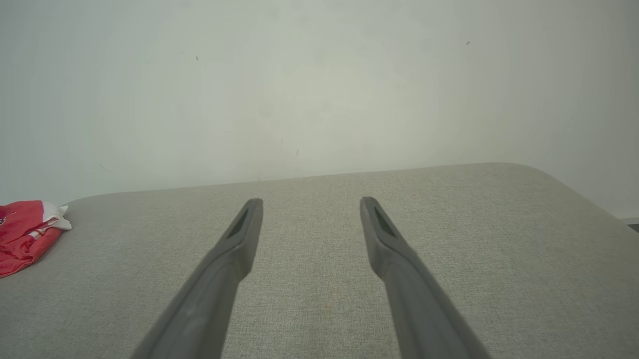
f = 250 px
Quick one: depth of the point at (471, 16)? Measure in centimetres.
45.4
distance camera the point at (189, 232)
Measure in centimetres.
35.6
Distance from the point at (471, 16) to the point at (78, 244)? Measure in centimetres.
79.9
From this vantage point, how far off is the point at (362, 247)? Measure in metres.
0.289
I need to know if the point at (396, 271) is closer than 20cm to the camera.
Yes.
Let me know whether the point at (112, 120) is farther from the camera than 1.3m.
No.
